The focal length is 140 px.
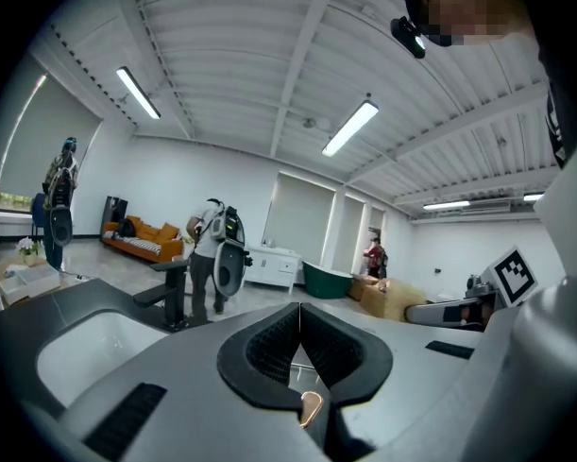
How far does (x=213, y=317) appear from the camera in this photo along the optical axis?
1.40 m

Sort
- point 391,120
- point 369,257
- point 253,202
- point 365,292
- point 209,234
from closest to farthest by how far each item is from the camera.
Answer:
point 209,234 < point 391,120 < point 365,292 < point 253,202 < point 369,257

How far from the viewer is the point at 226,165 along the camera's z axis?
2.93m

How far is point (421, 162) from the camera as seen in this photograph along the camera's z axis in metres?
1.83

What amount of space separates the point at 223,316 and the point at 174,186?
2.91 metres

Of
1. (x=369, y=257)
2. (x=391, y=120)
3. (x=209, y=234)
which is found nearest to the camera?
(x=209, y=234)

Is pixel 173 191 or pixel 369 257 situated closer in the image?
pixel 173 191

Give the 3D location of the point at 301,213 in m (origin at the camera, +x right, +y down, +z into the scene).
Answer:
(0.313, -0.429, 3.368)

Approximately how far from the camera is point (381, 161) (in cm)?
222.0

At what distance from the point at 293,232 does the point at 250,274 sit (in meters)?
1.36

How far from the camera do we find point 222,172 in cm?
291.6

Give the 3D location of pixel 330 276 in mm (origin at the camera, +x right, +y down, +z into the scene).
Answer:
(836, 902, 2678)

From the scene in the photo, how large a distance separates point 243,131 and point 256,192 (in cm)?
129.9

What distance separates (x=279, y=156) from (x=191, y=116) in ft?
6.62

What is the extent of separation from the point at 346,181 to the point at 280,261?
2.46m

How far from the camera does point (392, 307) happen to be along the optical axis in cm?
16.3

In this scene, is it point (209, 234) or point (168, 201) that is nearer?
point (209, 234)

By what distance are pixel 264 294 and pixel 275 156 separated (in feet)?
9.22

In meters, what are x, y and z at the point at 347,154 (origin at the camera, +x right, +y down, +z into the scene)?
(1.137, -1.519, 2.493)

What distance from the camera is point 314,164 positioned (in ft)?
10.19

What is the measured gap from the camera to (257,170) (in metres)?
3.10

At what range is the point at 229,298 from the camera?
6.417 feet

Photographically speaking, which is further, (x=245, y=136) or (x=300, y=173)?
(x=300, y=173)
